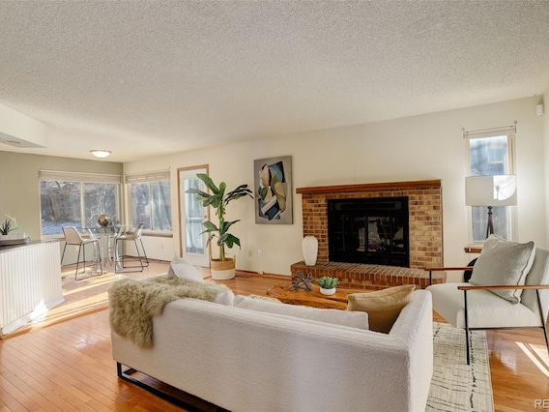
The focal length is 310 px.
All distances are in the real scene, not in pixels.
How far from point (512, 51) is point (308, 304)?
8.81 ft

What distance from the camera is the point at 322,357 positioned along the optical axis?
1.31m

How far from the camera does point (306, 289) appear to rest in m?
3.17

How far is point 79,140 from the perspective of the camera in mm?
5255

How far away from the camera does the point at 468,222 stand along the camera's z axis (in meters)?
3.80

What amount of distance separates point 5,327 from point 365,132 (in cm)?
484

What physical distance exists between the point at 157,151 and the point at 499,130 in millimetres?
5865

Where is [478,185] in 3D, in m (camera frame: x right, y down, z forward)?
(2.20, -0.22, 3.20)

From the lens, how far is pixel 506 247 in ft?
7.96

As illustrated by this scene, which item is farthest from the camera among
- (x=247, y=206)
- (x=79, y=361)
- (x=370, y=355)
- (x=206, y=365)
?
(x=247, y=206)

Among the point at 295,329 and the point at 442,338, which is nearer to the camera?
the point at 295,329

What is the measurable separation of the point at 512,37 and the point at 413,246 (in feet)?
8.50

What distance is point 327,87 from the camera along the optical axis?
3.05m

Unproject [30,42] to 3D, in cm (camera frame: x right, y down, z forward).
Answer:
(-165, -111, 216)

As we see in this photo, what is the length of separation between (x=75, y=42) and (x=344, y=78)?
212 centimetres

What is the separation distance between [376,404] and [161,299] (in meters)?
1.32

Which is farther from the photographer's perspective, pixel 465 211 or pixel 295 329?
pixel 465 211

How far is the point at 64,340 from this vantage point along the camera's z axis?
10.0 feet

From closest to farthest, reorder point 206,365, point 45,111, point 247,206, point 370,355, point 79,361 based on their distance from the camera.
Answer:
point 370,355 → point 206,365 → point 79,361 → point 45,111 → point 247,206

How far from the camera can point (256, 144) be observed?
5524 millimetres

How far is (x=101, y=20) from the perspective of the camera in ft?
6.31

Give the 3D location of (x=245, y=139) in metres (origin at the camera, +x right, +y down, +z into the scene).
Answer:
(-0.49, -1.17, 5.46)
